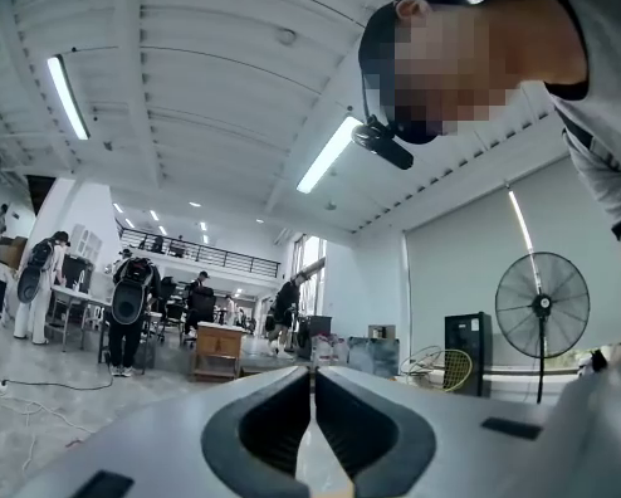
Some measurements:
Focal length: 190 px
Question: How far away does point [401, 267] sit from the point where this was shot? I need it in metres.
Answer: Its depth is about 2.83 m.

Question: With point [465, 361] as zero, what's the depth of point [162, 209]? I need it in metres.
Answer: Around 3.05 m deeper.

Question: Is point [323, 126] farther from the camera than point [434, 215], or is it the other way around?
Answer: Point [434, 215] is more distant.

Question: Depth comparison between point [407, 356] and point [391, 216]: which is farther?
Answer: Looks like point [391, 216].

